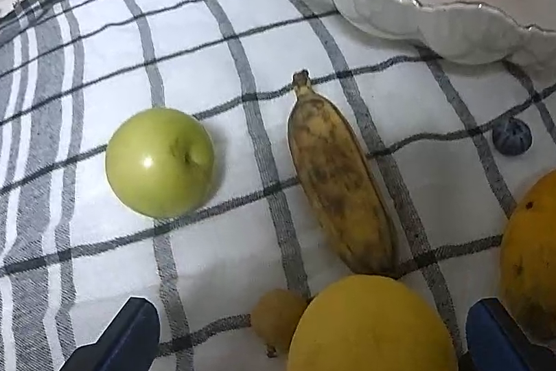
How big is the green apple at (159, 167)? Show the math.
Physical span ≈ 4.6 cm
Endpoints: (159, 107), (159, 218)
Span in pixels = 218 − 107 = 111 px
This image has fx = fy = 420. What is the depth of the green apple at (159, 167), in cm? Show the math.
Distance from the camera = focal length × physical span / span in pixels = 420 × 4.6 / 111 = 17.4 cm
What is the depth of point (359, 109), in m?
0.218
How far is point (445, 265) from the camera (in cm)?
17.0
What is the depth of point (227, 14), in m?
0.273
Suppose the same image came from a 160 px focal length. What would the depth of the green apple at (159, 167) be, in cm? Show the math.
Distance from the camera = focal length × physical span / span in pixels = 160 × 4.6 / 111 = 6.6 cm
